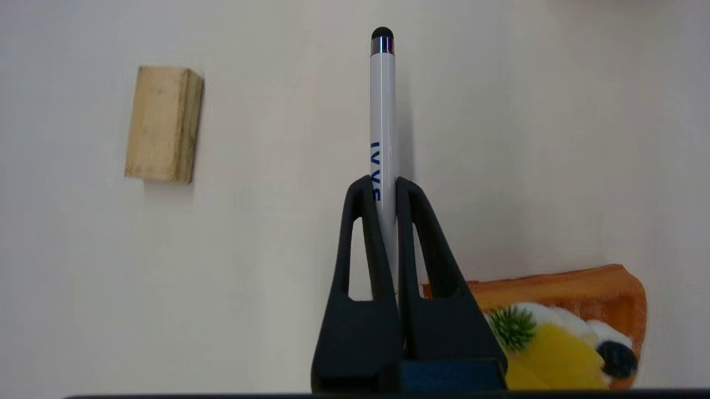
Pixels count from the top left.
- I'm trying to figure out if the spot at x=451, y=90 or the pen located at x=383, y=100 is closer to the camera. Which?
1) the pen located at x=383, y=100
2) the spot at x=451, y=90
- 1
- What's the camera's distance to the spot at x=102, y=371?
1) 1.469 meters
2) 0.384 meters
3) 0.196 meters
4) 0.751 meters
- 3
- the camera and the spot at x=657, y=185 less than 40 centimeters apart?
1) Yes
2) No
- 1
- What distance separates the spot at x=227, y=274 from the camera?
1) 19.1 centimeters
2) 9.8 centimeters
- 1
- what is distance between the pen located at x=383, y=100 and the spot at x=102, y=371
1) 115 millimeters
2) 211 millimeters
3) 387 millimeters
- 2
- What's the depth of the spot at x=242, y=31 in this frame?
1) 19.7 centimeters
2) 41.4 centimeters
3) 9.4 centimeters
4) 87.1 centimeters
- 1
